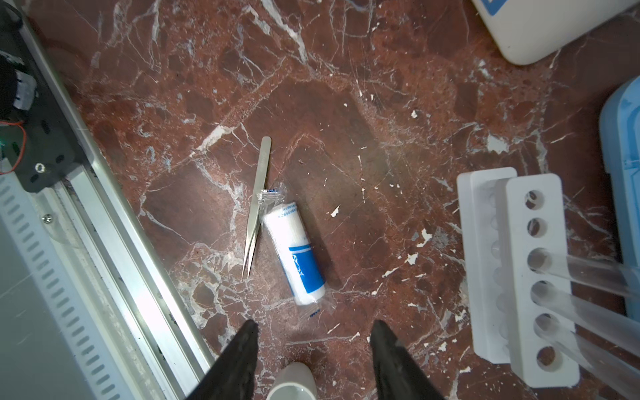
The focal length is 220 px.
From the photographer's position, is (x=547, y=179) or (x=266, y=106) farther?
(x=266, y=106)

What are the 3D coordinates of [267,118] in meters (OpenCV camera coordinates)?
(-0.044, -0.078, 0.225)

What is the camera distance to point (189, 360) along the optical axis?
234mm

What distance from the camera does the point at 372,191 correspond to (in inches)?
8.53

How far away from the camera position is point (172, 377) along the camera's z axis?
0.237m

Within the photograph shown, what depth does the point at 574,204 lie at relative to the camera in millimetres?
201

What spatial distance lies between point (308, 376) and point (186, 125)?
10.11 inches

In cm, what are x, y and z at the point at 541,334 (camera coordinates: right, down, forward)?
(16.2, 8.8, 15.9)

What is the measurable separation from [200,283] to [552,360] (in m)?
0.300

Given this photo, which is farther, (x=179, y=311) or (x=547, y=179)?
(x=179, y=311)

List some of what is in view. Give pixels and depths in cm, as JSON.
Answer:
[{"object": "bandage roll", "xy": [297, 252], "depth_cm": 19.2}, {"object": "cup", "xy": [292, 380], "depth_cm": 19.1}]

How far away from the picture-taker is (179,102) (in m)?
0.233

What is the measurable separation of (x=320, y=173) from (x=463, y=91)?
150 mm

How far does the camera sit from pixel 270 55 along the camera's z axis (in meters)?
0.224

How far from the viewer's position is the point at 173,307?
23.5 centimetres

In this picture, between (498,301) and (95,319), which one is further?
(95,319)

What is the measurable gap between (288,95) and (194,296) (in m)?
0.214

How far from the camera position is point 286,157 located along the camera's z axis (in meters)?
0.224
